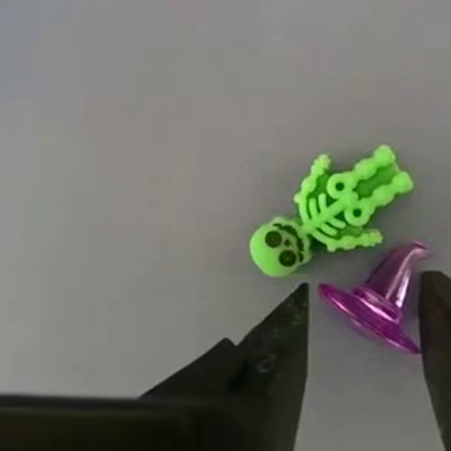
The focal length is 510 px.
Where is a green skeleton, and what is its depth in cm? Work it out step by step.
Location: (338, 199)
Edge pixels: (256, 230), (410, 179)
Size in pixels = √((410 - 256)² + (230 - 179)²) = 162 px
Physical size ≈ 3.2 cm
Distance = focal length × physical size / size in pixels = 510 × 3.2 / 162 = 10.1 cm
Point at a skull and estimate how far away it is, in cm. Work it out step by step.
Location: (278, 243)
Edge pixels: (255, 264), (300, 232)
Size in pixels = √((300 - 255)² + (264 - 232)²) = 55 px
Physical size ≈ 1.1 cm
Distance = focal length × physical size / size in pixels = 510 × 1.1 / 55 = 10.2 cm
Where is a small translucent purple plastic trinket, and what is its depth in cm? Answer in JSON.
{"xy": [372, 305], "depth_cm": 10.4}
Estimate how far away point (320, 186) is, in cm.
10.2
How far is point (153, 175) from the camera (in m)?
0.113
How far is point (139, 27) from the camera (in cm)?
11.2
